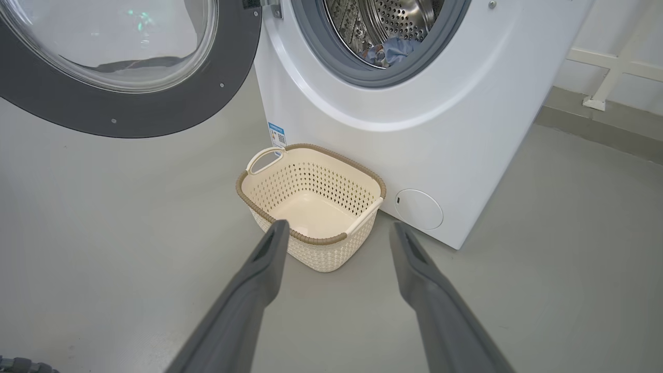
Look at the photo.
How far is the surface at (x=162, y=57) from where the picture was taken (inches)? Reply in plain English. 16.2 inches or so.
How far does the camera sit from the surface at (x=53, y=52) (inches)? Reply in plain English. Roughly 13.2 inches from the viewpoint.
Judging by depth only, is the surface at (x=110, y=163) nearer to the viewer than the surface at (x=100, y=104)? Nope
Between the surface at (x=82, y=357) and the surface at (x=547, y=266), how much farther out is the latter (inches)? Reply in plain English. It's 3.6 inches farther away.
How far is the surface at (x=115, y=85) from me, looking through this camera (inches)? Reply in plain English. It's 15.8 inches away.
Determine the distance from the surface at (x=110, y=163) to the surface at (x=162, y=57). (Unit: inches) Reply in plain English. Approximately 22.1 inches.
